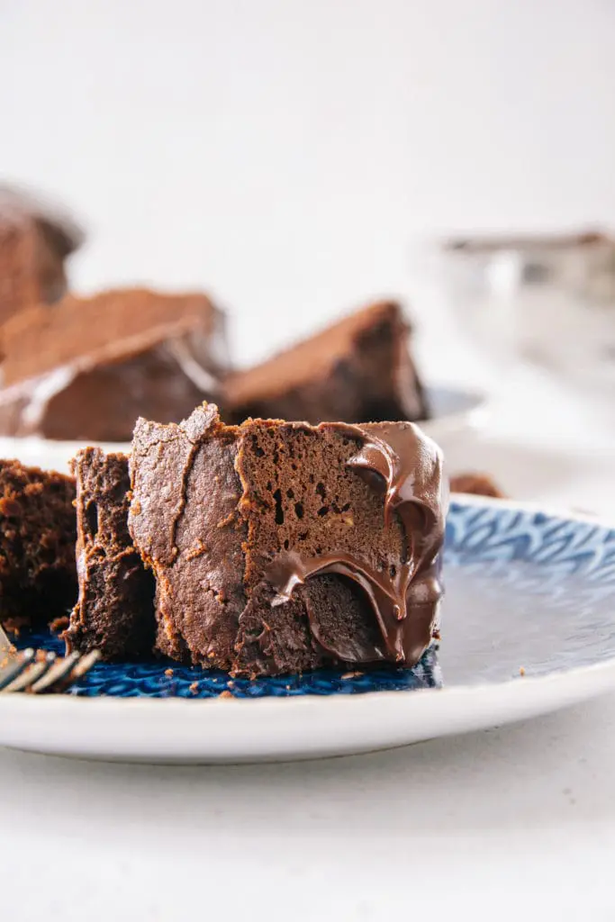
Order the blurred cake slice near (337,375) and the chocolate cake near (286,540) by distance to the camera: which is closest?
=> chocolate cake
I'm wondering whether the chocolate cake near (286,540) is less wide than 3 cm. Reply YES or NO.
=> NO.
